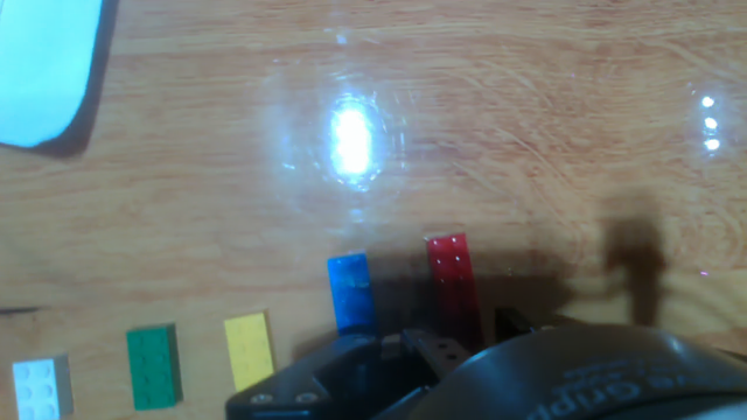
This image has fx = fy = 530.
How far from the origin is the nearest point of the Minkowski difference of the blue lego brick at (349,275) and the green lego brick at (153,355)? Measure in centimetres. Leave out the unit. 7
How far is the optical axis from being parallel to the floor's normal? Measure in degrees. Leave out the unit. 1
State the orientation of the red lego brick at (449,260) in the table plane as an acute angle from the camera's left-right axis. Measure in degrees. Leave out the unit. 79
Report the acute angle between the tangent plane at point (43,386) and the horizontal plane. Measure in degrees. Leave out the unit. 1
